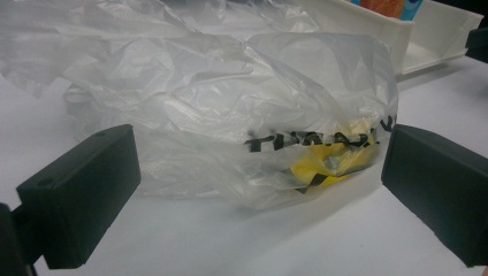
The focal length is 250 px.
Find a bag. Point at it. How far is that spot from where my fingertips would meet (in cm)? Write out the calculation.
Where the fingertips would meet: pixel (266, 142), depth ≈ 11.2 cm
Bag: pixel (230, 115), depth ≈ 14.2 cm
Forward = object depth − fingertip depth = 14.2 − 11.2 = 3.0 cm
Right of the fingertips ≈ -1.7 cm
Down from the fingertips ≈ -1.5 cm
Straight-line distance = √(forward² + right² + down²) = √(3.0² + (-1.7)² + (-1.5)²) = 3.8 cm
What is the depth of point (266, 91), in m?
0.141
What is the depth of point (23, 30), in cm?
12.3
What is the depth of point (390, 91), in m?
0.205
